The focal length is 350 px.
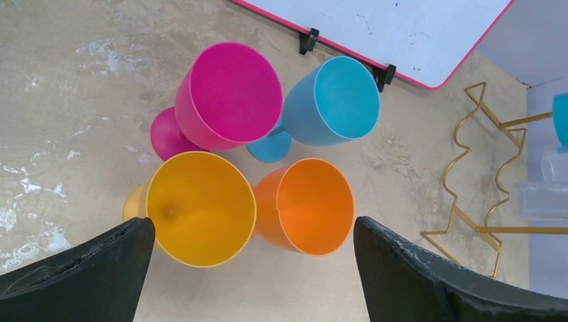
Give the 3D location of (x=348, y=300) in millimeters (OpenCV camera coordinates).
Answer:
(92, 201, 506)

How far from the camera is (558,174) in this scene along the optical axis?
0.508 metres

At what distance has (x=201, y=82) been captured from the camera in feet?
1.057

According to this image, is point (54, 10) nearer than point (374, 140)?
Yes

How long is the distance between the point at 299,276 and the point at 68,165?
12.17 inches

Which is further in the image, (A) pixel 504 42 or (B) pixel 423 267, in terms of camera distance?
(A) pixel 504 42

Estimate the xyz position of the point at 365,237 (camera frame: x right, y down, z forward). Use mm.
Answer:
(30, 29, 133)

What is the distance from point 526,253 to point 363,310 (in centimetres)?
47.6

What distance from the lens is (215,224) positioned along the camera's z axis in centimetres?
31.1

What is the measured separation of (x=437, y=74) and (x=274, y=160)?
0.338m

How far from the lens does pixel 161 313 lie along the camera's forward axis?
1.230 ft

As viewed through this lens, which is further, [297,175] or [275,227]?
[297,175]

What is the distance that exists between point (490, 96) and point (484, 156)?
150 millimetres

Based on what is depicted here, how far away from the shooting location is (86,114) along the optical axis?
1.206 feet

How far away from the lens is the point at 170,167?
274mm

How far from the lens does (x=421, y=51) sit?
0.573 metres

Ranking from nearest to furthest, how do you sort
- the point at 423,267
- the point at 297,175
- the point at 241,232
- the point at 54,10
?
the point at 423,267, the point at 241,232, the point at 297,175, the point at 54,10

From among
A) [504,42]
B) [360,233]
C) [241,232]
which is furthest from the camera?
[504,42]

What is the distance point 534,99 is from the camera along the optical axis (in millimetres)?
891

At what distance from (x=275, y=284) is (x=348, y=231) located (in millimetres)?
181

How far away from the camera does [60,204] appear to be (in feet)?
1.121

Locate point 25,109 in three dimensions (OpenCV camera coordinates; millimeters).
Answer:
(-259, -51, 339)

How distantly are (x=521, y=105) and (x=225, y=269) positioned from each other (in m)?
0.827
